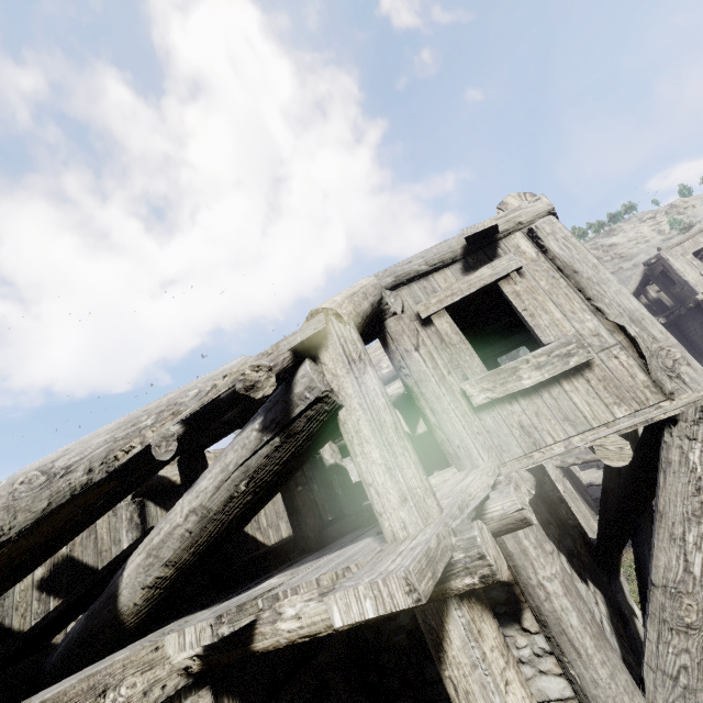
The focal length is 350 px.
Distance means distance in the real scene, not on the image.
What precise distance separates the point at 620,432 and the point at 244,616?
12.2ft

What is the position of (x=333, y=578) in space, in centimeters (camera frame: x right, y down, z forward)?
(-12, 145, 225)

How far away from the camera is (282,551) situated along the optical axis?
200 inches

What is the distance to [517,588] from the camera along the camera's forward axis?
3676 mm

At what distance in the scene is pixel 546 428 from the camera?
12.7ft

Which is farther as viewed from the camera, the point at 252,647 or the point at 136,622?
the point at 136,622

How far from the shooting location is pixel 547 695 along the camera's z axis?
3.40m

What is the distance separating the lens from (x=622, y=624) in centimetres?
503

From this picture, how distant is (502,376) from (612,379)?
1.05 m

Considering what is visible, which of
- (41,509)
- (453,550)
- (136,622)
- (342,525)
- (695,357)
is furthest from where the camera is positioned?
(695,357)

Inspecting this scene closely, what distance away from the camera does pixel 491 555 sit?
73.8 inches

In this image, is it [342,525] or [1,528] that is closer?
[1,528]

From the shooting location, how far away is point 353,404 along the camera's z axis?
2.46m

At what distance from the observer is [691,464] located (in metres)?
3.20

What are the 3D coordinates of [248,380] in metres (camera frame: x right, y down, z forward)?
(-0.69, 0.20, 2.38)

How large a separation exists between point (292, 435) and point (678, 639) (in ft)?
12.6

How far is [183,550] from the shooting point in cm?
289

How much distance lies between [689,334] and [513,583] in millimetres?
23521

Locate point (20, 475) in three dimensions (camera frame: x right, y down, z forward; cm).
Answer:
(-252, 94, 267)

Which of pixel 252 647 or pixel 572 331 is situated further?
pixel 572 331

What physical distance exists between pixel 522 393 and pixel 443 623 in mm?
2757

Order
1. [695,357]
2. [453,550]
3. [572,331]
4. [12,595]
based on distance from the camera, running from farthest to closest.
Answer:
[695,357] > [12,595] > [572,331] > [453,550]

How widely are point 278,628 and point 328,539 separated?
248 cm
